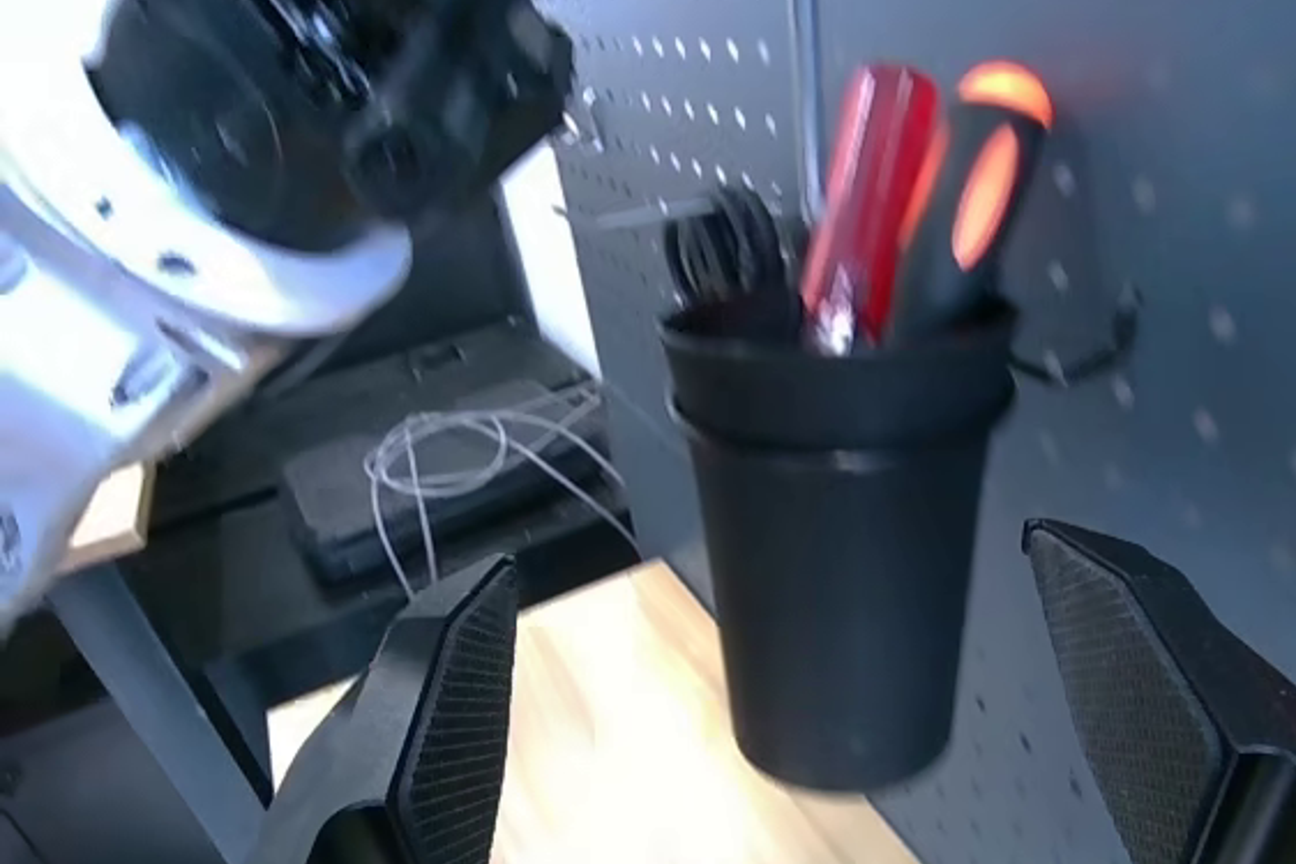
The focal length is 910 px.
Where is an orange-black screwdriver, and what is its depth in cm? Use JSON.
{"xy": [985, 146], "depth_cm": 18.6}
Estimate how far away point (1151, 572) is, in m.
0.10
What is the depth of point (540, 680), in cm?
56.6
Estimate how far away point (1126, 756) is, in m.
0.10
